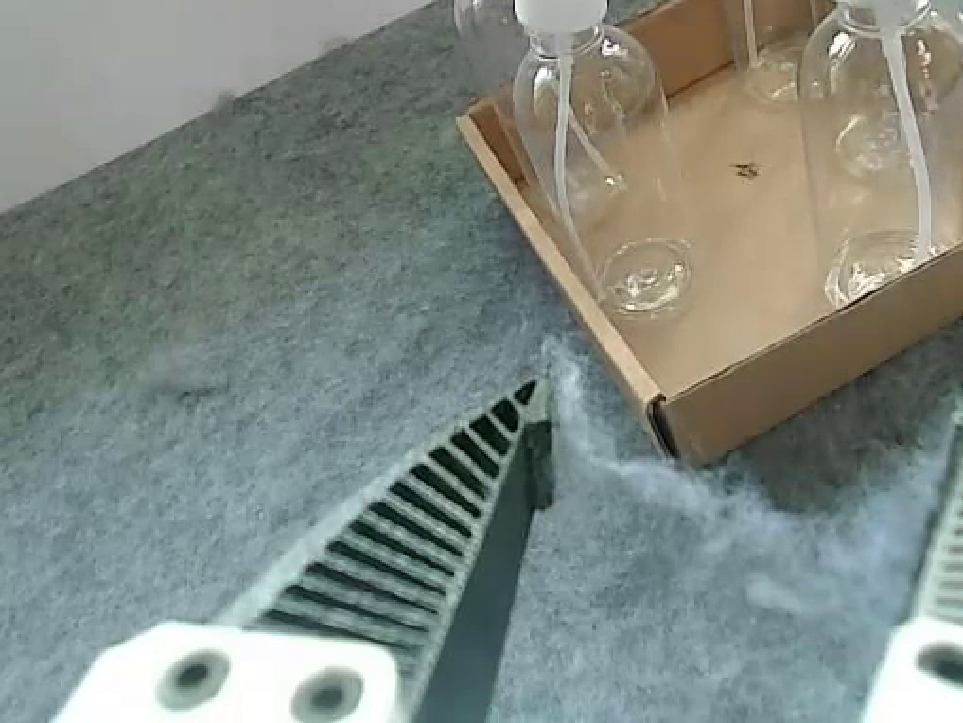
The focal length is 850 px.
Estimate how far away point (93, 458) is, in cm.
31.0
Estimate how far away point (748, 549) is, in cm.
22.2
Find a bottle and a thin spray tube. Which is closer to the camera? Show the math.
Bottle: pixel (589, 103), depth ≈ 22.5 cm
Thin spray tube: pixel (888, 27), depth ≈ 18.6 cm
Compare the depths: 18.6 < 22.5
Answer: thin spray tube
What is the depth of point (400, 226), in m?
0.345
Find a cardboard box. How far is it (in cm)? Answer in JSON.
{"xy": [770, 358], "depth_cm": 21.6}
